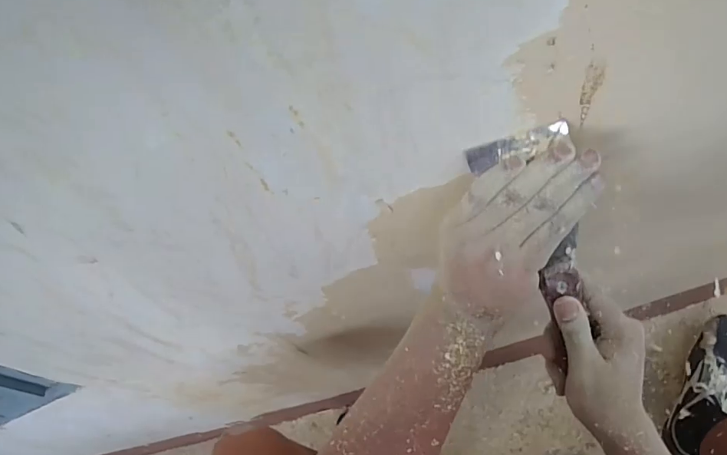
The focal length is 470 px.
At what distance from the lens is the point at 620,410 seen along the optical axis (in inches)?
10.15

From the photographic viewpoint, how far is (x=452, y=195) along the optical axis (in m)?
0.309

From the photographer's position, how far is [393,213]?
0.322m

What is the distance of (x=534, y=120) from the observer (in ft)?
0.826

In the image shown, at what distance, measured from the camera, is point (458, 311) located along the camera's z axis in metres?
0.307

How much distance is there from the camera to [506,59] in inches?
8.36

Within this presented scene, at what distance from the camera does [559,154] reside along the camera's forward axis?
25.3 cm

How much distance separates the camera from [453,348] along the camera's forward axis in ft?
0.979
